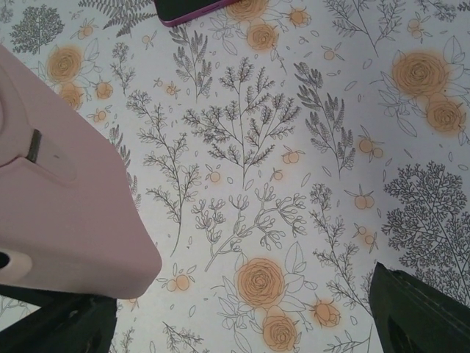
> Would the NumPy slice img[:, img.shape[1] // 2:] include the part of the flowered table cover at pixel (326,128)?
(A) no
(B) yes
B
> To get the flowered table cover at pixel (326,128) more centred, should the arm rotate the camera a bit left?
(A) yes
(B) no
B
